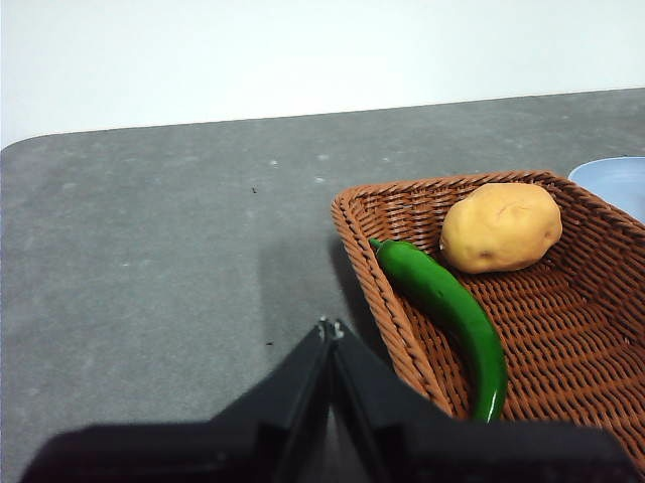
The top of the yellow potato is 7 centimetres above the table.
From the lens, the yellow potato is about 31 centimetres away.
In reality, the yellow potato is 8 centimetres wide.
